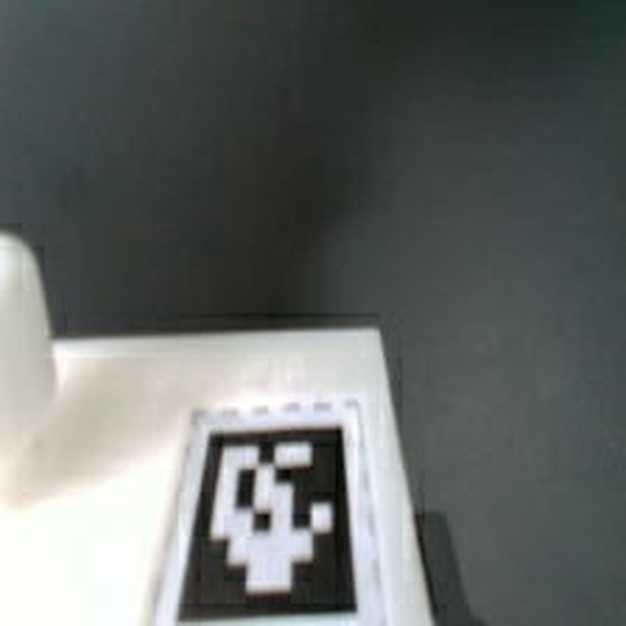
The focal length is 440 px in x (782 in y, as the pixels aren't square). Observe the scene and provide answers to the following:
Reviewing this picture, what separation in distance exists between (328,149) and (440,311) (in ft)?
0.128

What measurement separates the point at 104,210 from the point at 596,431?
0.140 meters

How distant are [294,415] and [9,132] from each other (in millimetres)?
88

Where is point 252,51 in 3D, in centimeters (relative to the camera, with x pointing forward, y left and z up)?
(10.6, 1.5, 3.5)

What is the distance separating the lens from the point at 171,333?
0.407ft

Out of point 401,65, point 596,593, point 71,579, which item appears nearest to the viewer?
point 71,579

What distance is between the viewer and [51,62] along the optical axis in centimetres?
10.8

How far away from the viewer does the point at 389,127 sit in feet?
0.356

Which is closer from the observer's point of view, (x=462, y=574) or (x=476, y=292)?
(x=476, y=292)

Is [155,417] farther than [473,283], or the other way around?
[473,283]

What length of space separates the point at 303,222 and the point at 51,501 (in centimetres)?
6.6

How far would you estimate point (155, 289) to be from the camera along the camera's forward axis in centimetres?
12.1

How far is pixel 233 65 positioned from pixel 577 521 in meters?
0.123

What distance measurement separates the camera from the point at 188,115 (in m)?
0.110

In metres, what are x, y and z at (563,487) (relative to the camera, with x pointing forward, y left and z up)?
(0.130, -0.072, -0.030)

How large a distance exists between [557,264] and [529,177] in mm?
16

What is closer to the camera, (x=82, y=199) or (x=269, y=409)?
(x=269, y=409)

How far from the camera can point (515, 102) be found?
10.6 centimetres

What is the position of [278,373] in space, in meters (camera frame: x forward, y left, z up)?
(0.089, 0.008, -0.007)

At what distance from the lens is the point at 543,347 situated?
0.395ft

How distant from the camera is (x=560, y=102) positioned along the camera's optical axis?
106 millimetres

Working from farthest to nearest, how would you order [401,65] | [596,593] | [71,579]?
[596,593]
[401,65]
[71,579]

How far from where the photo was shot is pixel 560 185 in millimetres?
110
